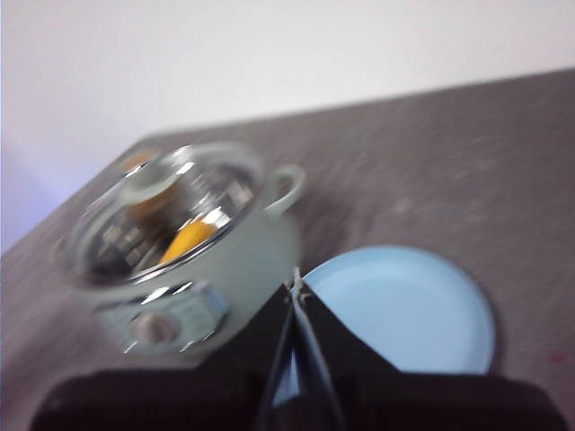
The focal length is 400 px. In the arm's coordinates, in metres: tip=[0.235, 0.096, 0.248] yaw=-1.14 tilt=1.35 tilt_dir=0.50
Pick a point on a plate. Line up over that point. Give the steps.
Plate: at (404, 310)
Spot straight below the gripper: below the image
Gap right in the image ≈ 0.045 m
Gap up in the image ≈ 0.176 m
Image right, in the arm's axes = (cos(yaw), sin(yaw)) = (cos(-1.14), sin(-1.14)) = (0.418, -0.909)
Image up, in the arm's axes = (-sin(yaw), cos(yaw)) = (0.909, 0.418)
Move = gap right · image right + gap up · image up = 0.045 · (0.418, -0.909) + 0.176 · (0.909, 0.418) = (0.179, 0.033) m
Target = tip + move = (0.235, 0.096) + (0.179, 0.033) = (0.414, 0.129) m
Length of the move = √(0.179² + 0.033²) = 0.182 m
Lined up to begin with (within 0.02 m)? 0.182 ≥ 0.02, so no
